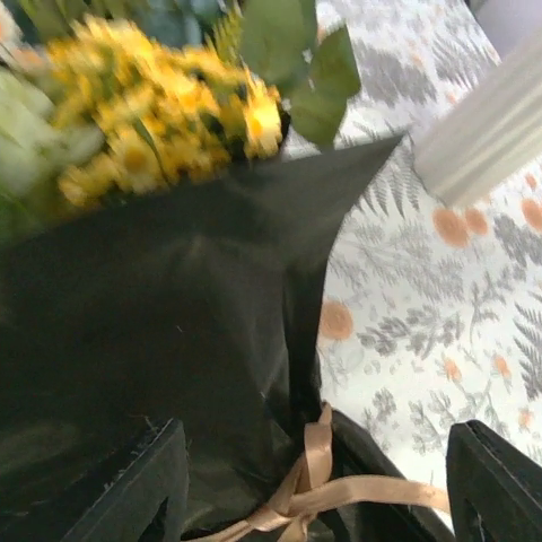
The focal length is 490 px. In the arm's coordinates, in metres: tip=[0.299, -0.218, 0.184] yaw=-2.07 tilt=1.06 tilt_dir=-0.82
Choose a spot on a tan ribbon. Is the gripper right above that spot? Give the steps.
Tan ribbon: at (309, 494)
Spot straight below the gripper: (135, 513)
Gap right in the image ≈ 0.057 m
Gap up in the image ≈ 0.005 m
Image right, in the arm's axes = (cos(yaw), sin(yaw)) = (cos(-2.07), sin(-2.07)) = (-0.479, -0.878)
Image up, in the arm's axes = (-sin(yaw), cos(yaw)) = (0.878, -0.479)
Move = gap right × image right + gap up × image up = 0.057 × (-0.479, -0.878) + 0.005 × (0.878, -0.479) = (-0.023, -0.052) m
Target = tip + move = (0.299, -0.218) + (-0.023, -0.052) = (0.276, -0.270) m
Distance to move = √((-0.023)² + (-0.052)²) = 0.057 m
Lined up (within 0.02 m)? 0.057 ≥ 0.02, so no
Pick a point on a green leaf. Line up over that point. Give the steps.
Green leaf: at (333, 70)
Spot straight below the gripper: (135, 513)
Gap right in the image ≈ 0.038 m
Gap up in the image ≈ 0.196 m
Image right, in the arm's axes = (cos(yaw), sin(yaw)) = (cos(-2.07), sin(-2.07)) = (-0.479, -0.878)
Image up, in the arm's axes = (-sin(yaw), cos(yaw)) = (0.878, -0.479)
Move = gap right × image right + gap up × image up = 0.038 × (-0.479, -0.878) + 0.196 × (0.878, -0.479) = (0.154, -0.127) m
Target = tip + move = (0.299, -0.218) + (0.154, -0.127) = (0.453, -0.345) m
Distance to move = √(0.154² + (-0.127)²) = 0.200 m
Lined up before moving (within 0.02 m)? 0.200 ≥ 0.02, so no
